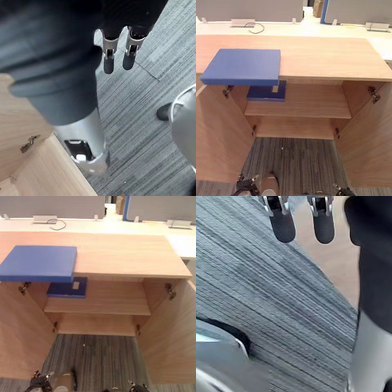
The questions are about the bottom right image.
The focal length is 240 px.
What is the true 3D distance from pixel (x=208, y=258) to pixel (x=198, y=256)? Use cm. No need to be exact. 2 centimetres
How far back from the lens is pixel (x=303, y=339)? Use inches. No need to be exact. 26 inches
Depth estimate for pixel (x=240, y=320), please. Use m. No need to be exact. 0.61 metres
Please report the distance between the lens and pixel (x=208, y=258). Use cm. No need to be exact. 61 centimetres
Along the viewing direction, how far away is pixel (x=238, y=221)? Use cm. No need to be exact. 64 centimetres
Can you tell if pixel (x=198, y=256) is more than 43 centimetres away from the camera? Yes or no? Yes
